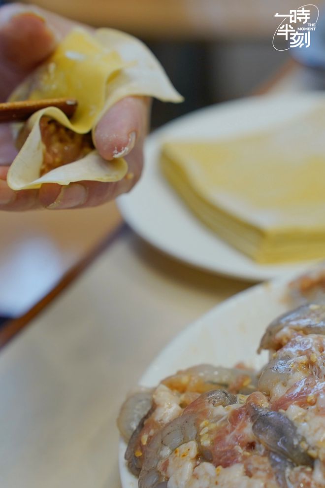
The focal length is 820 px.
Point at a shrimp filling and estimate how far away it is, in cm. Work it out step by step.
Position in the image: (58, 144)
Edges: (17, 136), (91, 150)
Apparent size = sqrt((91 - 17)^2 + (150 - 136)^2) = 75 px
Actual size: about 3.2 cm
Depth = focal length * actual size / apparent size = 820 * 3.2 / 75 = 35.0 cm
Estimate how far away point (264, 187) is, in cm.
46.1
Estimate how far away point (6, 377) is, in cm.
37.2
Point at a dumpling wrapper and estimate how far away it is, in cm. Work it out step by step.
Position in the image: (94, 94)
Edges: (18, 189), (132, 37)
Apparent size = sqrt((132 - 18)^2 + (189 - 37)^2) = 190 px
Actual size: about 8.4 cm
Depth = focal length * actual size / apparent size = 820 * 8.4 / 190 = 36.3 cm
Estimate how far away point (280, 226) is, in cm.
42.2
